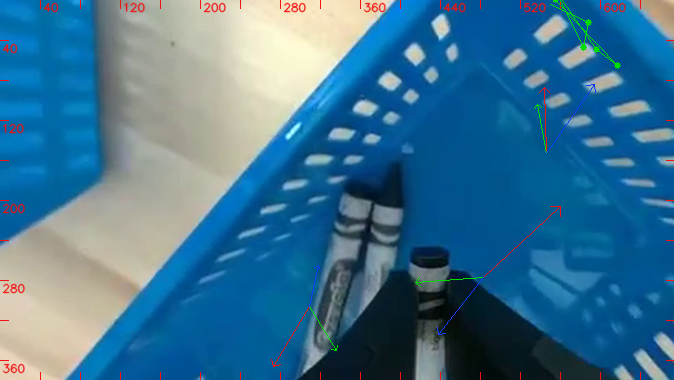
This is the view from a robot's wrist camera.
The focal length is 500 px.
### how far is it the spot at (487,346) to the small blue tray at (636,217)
8.2 centimeters

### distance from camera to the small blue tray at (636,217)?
12.6 centimeters

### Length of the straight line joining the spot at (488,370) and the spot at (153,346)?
7.6 centimeters

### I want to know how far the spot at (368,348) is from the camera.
6.9 centimeters

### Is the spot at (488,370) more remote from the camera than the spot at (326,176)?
no

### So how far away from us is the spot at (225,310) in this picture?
15.3 centimeters

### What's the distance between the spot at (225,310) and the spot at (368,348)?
9.3 centimeters

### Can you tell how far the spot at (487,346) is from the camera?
7.0 centimeters

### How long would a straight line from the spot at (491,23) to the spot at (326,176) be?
5.0 centimeters

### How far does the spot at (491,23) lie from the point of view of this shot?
10.6 centimeters

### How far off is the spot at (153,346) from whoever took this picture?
11.2 centimeters

